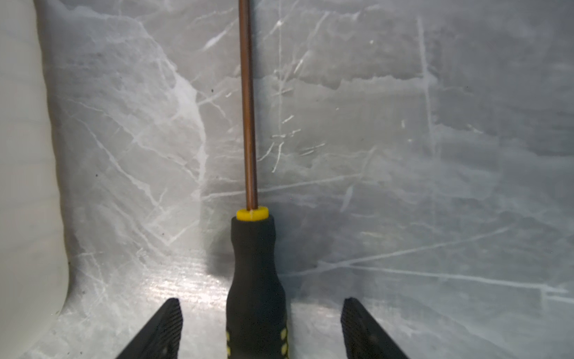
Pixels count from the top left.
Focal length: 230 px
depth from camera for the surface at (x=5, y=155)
7.9 cm
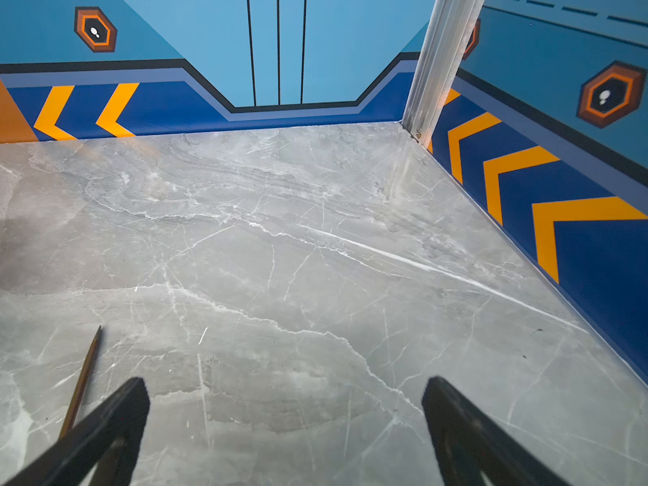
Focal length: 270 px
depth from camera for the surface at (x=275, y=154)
34.7 cm
